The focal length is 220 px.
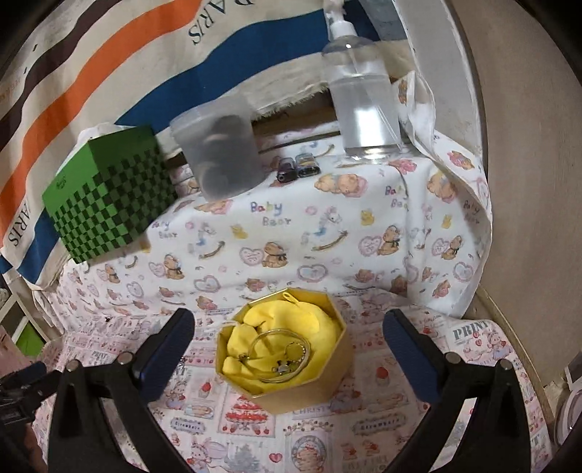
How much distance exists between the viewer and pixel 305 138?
28.3 cm

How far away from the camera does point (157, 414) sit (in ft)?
0.52

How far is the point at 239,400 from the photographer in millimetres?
171

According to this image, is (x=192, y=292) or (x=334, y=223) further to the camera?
(x=192, y=292)

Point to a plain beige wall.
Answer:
(527, 146)

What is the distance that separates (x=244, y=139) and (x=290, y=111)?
0.569 ft

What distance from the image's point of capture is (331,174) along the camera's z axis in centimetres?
20.3

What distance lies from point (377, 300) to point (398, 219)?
9.8 centimetres

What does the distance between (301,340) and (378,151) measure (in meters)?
0.22

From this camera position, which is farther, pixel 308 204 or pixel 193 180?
pixel 193 180

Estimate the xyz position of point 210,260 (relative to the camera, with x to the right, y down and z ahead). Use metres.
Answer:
(-0.093, 0.017, 0.250)

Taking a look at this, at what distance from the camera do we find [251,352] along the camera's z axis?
0.20 meters

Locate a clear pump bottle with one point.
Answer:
(364, 106)

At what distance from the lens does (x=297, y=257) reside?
0.798ft

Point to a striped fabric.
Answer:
(109,66)

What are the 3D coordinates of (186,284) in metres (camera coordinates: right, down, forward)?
(-0.134, 0.051, 0.267)

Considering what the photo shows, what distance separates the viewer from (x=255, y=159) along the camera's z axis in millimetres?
233

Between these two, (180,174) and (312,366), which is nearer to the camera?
(312,366)

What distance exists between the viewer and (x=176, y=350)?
80 millimetres

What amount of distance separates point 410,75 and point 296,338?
0.992 ft
